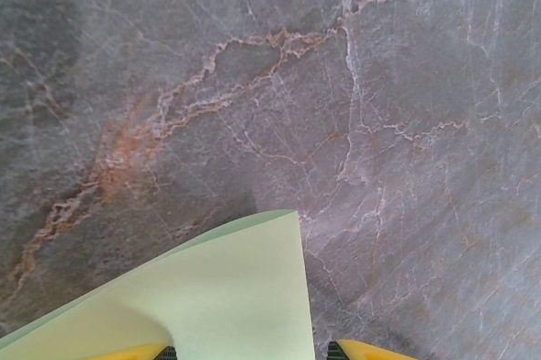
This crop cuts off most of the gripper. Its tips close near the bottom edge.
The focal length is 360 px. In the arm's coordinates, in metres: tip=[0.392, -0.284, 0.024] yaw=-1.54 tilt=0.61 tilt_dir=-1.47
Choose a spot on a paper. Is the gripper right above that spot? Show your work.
Paper: pixel (223, 298)
Going straight down, the gripper lands at: (229, 336)
Offset right in the image ≈ -0.001 m
Offset up in the image ≈ 0.013 m
Image right, in the arm's axes = (cos(yaw), sin(yaw)) = (cos(-1.54), sin(-1.54)) = (0.031, -1.000)
Image up, in the arm's axes = (-sin(yaw), cos(yaw)) = (1.000, 0.031)
Move = offset right * image right + offset up * image up = -0.001 * (0.031, -1.000) + 0.013 * (1.000, 0.031) = (0.013, 0.001) m
New position = tip + move = (0.392, -0.284) + (0.013, 0.001) = (0.405, -0.283) m
Distance to move = sqrt(0.013^2 + 0.001^2) = 0.013 m
Lined up (within 0.02 m)? 0.013 < 0.02, so yes
